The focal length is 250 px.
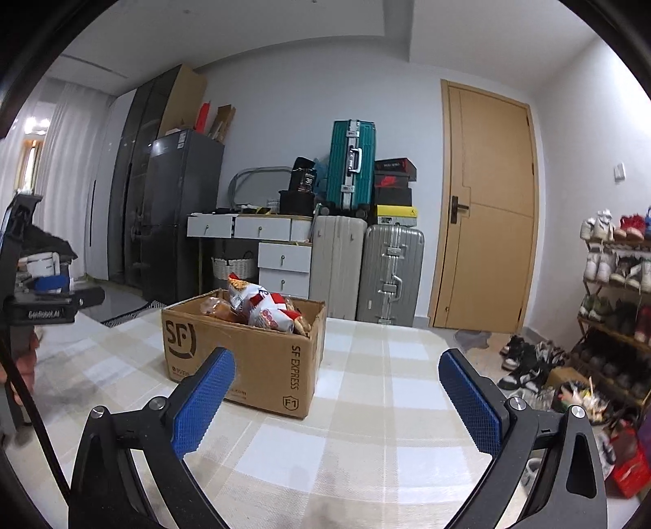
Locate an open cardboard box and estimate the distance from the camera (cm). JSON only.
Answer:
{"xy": [243, 349], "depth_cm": 23.4}

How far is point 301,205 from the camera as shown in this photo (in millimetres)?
1501

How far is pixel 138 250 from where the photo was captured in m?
1.711

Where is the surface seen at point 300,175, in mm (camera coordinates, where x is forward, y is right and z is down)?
(1459, -223, -654)

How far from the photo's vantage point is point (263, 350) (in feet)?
0.758

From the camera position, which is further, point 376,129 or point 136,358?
point 376,129

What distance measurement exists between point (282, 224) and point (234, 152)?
102.9 cm

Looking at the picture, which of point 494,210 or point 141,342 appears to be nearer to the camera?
point 141,342

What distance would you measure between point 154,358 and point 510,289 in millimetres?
2321

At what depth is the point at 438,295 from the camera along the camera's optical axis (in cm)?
187.6

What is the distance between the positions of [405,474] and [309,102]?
2292 millimetres

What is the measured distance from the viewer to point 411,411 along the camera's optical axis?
26.8 centimetres

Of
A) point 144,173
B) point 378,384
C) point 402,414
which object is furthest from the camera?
point 144,173

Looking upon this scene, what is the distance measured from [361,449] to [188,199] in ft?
6.491

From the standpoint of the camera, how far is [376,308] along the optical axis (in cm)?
145.0

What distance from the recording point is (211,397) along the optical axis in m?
0.079

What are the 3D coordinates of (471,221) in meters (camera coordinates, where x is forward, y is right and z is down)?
(1.750, 1.079, -0.466)

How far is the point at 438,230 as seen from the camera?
1800mm
